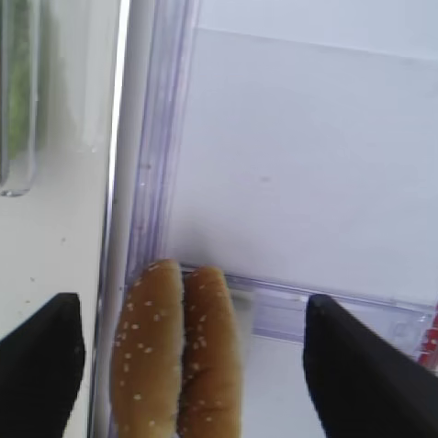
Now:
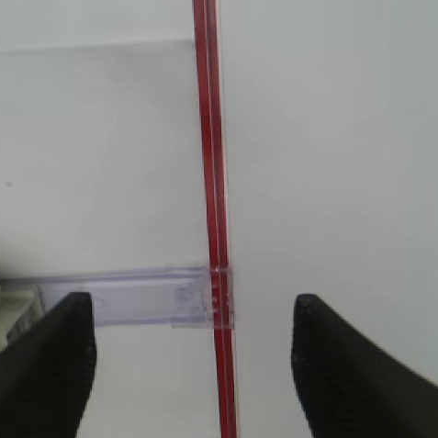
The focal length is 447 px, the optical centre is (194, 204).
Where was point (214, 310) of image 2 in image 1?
[424, 352]
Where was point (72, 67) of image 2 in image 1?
[381, 78]
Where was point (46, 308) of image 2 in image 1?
[252, 310]
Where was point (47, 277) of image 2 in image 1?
[265, 280]
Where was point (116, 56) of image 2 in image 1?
[431, 77]
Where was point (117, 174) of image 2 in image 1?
[382, 194]
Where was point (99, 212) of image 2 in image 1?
[346, 228]
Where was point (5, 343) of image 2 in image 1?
[247, 344]
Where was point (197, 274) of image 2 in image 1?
[423, 312]
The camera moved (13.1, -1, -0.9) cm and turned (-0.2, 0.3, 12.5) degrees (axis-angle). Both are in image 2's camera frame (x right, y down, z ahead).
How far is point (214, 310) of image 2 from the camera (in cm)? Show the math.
Match in image 1: (424, 352)
Lens distortion: small
Corrected for the turn = (424, 352) rotated by (0.2, -0.3, -12.5) degrees = (447, 297)
Shift in x = 447 - 214 = 233 px
Pixels from centre = 447 - 194 = 253 px
Depth = (focal length × move right - pixels from centre × move ahead) / shift = (447 × 13.1 - 253 × (-0.9)) / 233 = (5855.7 - (-227.7)) / 233 = 6083.4 / 233 = 26.1 cm
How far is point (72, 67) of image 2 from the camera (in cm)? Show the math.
Match in image 1: (381, 78)
Lens distortion: small
Corrected for the turn = (381, 78) rotated by (0.2, -0.3, -12.5) degrees = (347, 39)
Shift in x = 347 - 72 = 275 px
Pixels from centre = 347 - 194 = 153 px
Depth = (focal length × move right - pixels from centre × move ahead) / shift = (447 × 13.1 - 153 × (-0.9)) / 275 = (5855.7 - (-137.7)) / 275 = 5993.4 / 275 = 21.8 cm
